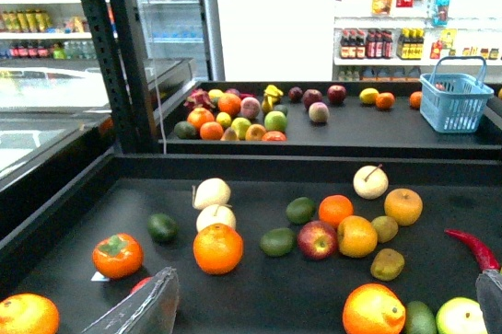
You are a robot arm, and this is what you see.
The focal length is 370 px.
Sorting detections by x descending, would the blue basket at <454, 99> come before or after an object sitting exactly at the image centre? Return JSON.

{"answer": "before"}

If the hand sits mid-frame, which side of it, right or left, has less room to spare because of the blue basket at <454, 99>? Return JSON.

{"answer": "right"}

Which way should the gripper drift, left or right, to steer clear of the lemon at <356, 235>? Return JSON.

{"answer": "left"}

